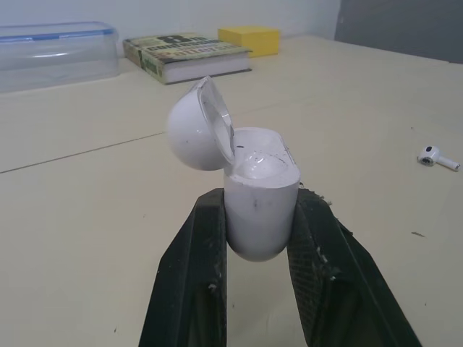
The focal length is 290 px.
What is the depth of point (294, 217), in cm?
8.1
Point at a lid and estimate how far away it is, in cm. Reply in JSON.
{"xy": [200, 128], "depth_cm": 6.8}
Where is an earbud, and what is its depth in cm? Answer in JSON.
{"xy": [430, 155], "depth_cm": 24.2}
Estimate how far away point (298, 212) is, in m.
0.08
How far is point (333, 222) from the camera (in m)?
0.07
